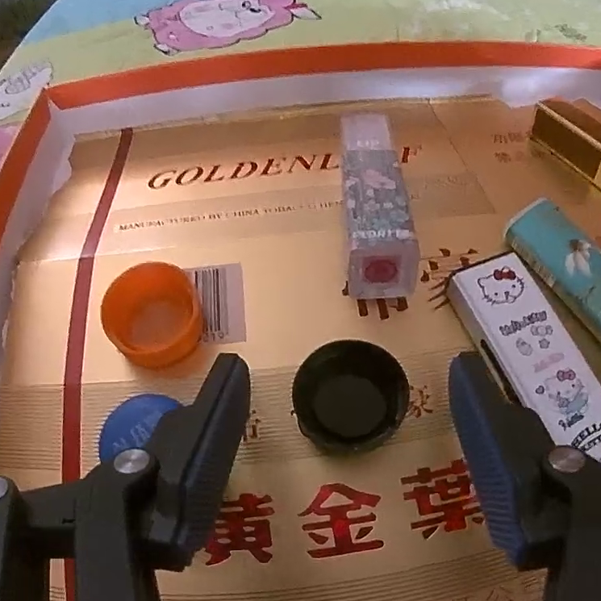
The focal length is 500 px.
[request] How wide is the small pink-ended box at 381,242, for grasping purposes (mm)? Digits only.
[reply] 20
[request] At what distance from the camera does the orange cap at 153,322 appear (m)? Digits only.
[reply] 0.143
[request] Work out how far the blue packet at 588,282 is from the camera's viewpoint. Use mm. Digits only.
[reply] 147
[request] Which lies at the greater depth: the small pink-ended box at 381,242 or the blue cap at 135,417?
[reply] small pink-ended box
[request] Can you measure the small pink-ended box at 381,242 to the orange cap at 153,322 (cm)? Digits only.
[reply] 7.4
